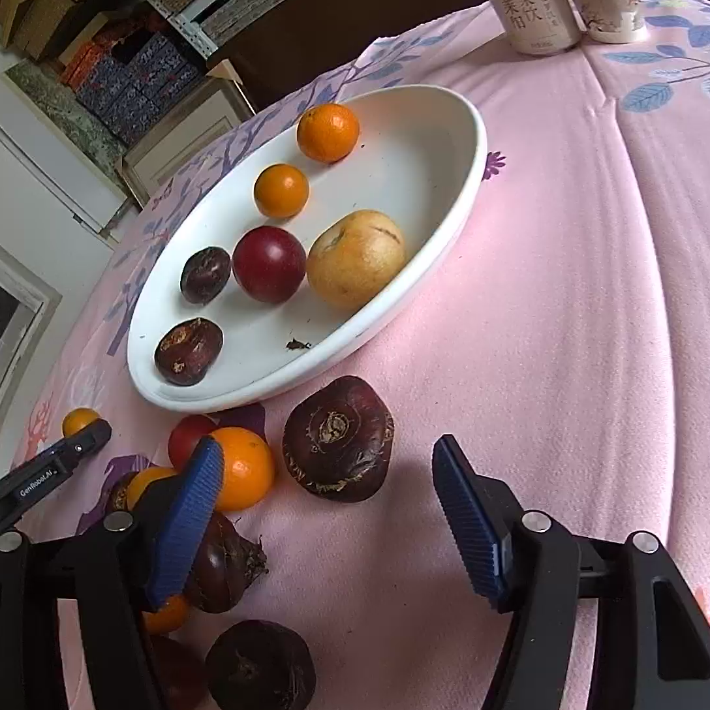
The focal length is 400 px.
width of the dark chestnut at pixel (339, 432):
4 cm
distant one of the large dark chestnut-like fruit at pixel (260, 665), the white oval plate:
the white oval plate
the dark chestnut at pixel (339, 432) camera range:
13 cm
